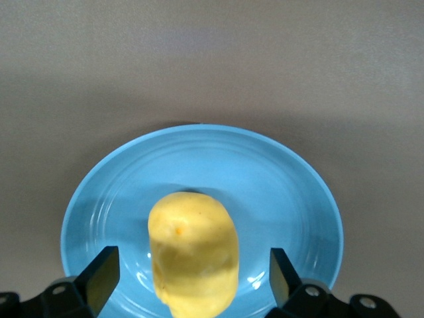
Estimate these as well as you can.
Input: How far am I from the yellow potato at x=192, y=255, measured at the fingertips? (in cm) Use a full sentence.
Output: The yellow potato at x=192, y=255 is located 1.2 cm from the end effector's fingertips.
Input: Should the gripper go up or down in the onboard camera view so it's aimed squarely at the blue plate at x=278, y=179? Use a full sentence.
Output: In the gripper's camera frame, the direction toward the blue plate at x=278, y=179 is up.
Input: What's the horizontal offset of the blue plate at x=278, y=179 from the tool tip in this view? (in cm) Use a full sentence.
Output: The left-right offset of the blue plate at x=278, y=179 with respect to the end effector is 5.6 cm right.
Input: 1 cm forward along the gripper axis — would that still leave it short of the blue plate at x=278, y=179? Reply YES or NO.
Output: YES.
